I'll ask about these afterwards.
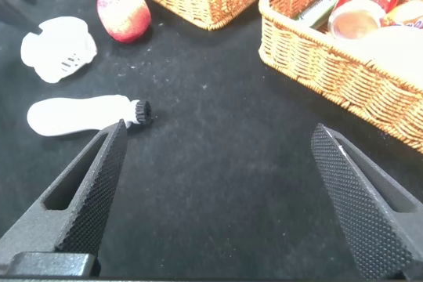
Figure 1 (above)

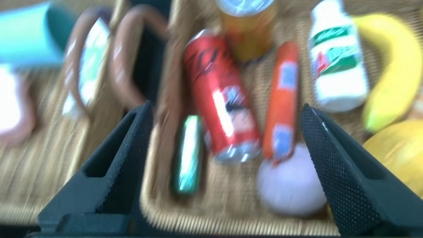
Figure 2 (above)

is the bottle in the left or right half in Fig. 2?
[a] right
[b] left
a
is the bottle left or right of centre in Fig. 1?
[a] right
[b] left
b
